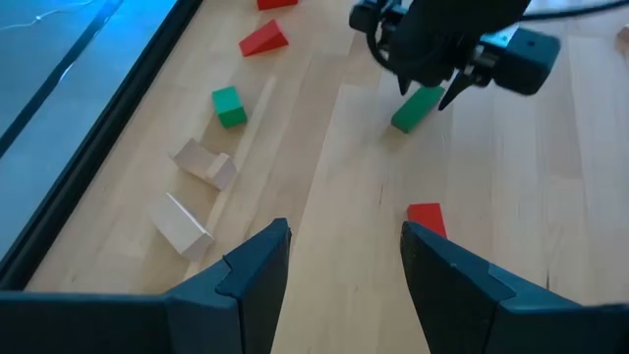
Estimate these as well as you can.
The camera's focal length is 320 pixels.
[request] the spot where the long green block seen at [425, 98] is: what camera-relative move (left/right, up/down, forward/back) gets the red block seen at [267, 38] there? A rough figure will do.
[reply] Right by 20 cm, down by 10 cm and back by 5 cm.
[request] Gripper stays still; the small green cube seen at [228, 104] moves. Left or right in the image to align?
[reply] Right.
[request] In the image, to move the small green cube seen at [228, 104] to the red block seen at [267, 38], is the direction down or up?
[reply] Up.
